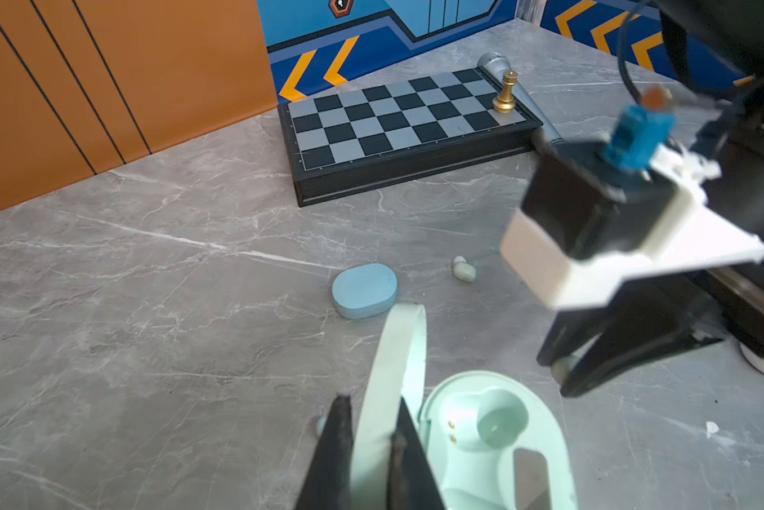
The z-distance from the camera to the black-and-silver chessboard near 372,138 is 47 cm.
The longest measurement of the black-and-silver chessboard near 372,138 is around 27 cm.
